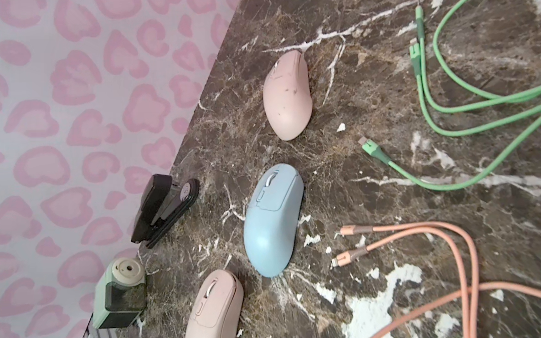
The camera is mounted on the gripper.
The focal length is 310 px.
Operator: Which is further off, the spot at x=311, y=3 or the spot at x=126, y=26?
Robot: the spot at x=126, y=26
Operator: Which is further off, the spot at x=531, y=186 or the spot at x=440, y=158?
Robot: the spot at x=440, y=158
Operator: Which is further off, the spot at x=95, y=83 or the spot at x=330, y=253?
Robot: the spot at x=95, y=83
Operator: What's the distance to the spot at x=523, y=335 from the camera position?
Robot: 0.157 meters
